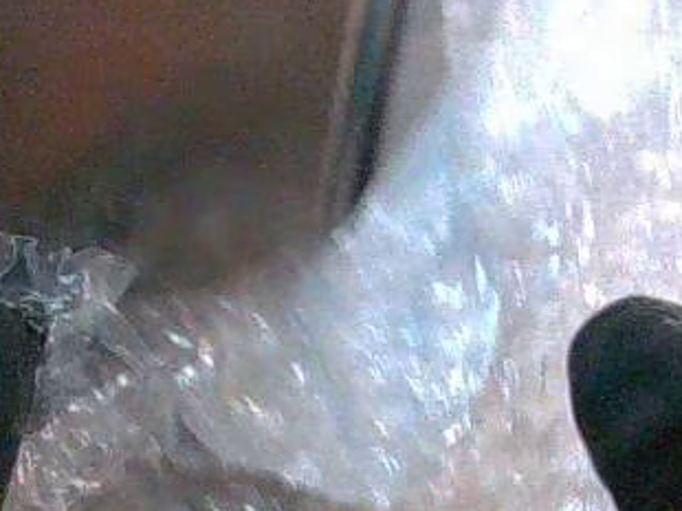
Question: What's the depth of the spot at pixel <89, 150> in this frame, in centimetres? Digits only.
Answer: 9.1

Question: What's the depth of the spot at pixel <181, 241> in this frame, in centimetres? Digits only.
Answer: 9.6

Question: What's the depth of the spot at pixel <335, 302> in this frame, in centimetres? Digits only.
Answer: 10.8

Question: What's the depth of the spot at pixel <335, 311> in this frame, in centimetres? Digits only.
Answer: 10.9

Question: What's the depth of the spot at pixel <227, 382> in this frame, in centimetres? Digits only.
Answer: 10.9

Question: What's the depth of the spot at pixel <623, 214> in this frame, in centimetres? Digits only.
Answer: 12.1

